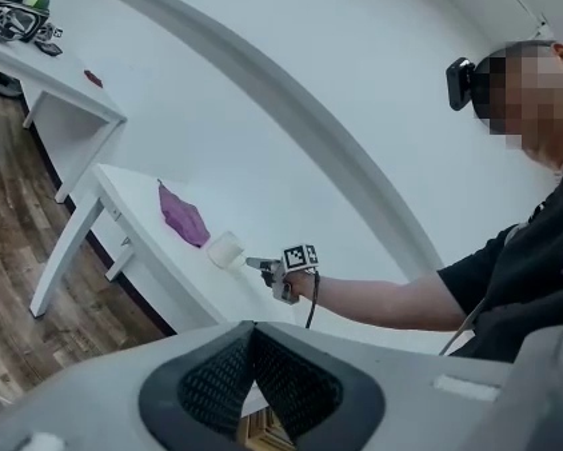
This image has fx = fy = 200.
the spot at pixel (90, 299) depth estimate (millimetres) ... 690
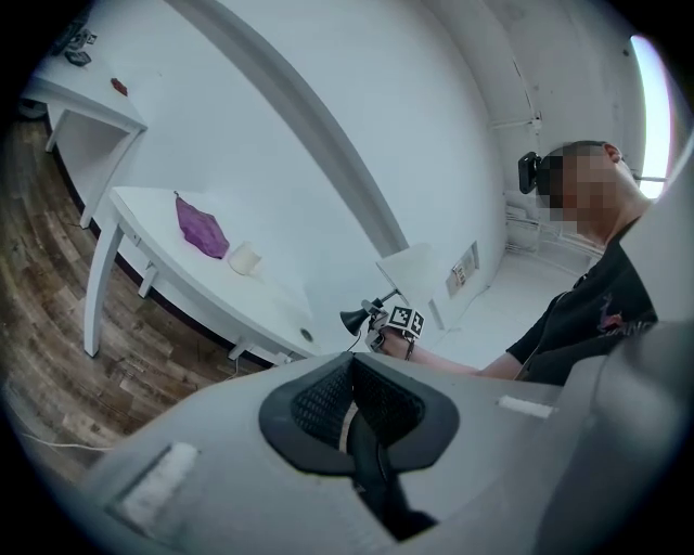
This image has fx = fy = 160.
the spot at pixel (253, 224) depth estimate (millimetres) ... 780
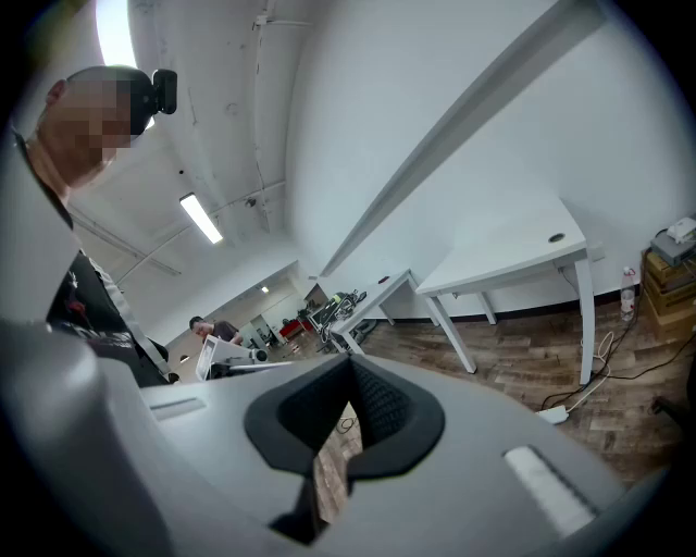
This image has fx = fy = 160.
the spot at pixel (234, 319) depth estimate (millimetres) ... 4490
